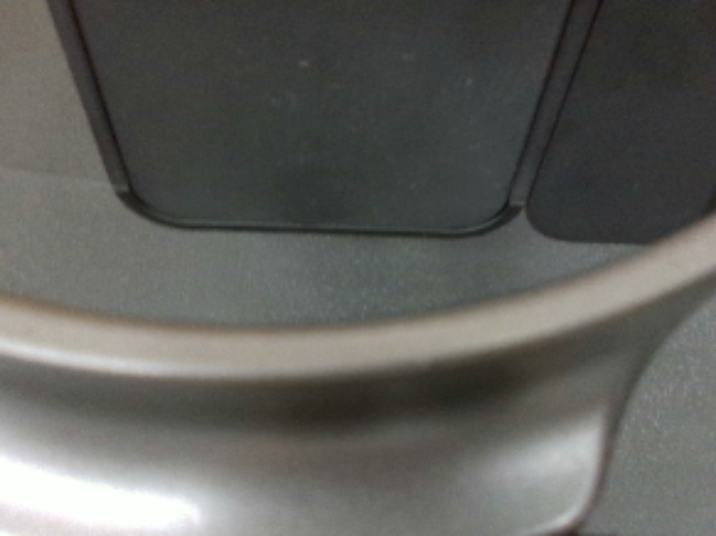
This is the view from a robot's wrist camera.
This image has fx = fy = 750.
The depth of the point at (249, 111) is 19.3 cm.
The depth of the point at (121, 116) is 19.6 cm.
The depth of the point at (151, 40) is 17.6 cm.
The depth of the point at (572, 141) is 19.9 cm.
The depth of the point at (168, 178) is 21.5 cm.
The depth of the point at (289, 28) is 17.3 cm.
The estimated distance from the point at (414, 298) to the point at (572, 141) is 14.5 cm.
